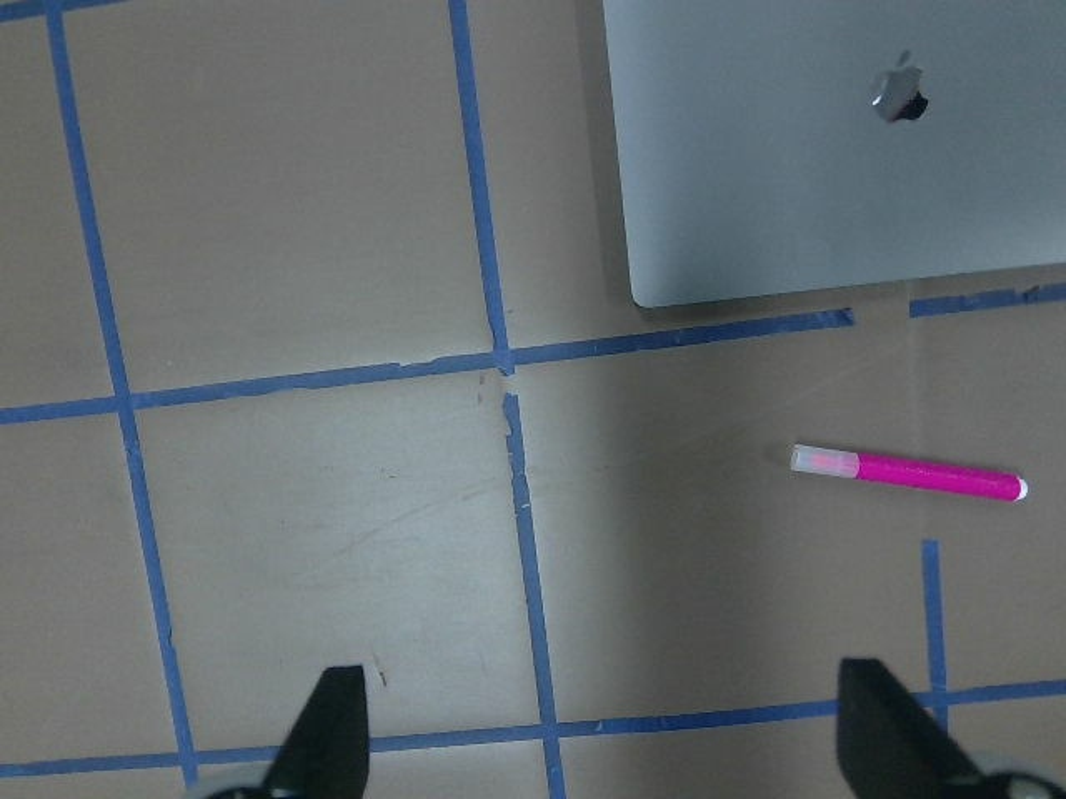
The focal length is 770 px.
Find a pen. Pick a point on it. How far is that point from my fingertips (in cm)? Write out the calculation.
Where the fingertips would meet: pixel (597, 678), depth ~ 16.0 cm
Pen: pixel (908, 475), depth ~ 44.8 cm
Ahead = object depth - fingertip depth = 44.8 - 16.0 = 28.8 cm
Right of the fingertips ~ 20.2 cm
Down from the fingertips ~ -1.4 cm
Distance = sqrt(ahead**2 + right**2 + down**2) = sqrt(28.8**2 + 20.2**2 + (-1.4)**2) = 35.2 cm
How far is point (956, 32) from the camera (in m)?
0.42
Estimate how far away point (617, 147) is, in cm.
44.5
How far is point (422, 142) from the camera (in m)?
0.45
